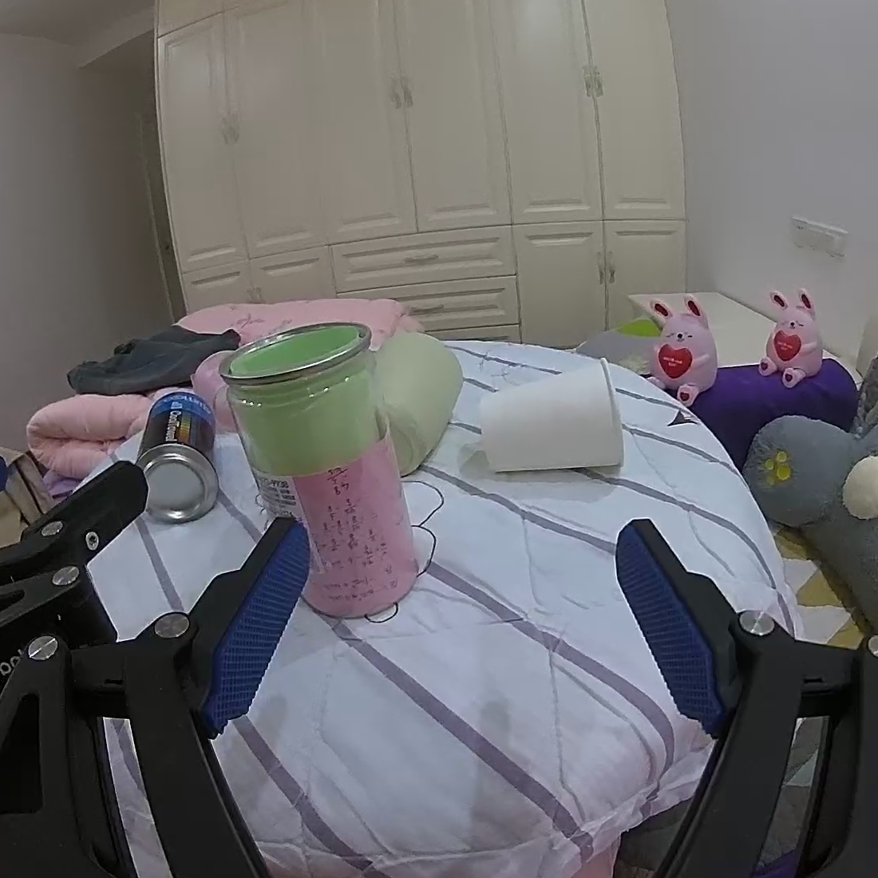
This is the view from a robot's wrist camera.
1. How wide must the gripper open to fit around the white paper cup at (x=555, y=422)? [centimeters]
roughly 5.6 cm
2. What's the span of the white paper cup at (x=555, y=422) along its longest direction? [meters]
roughly 0.087 m
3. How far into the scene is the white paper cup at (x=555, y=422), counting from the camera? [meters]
roughly 0.297 m
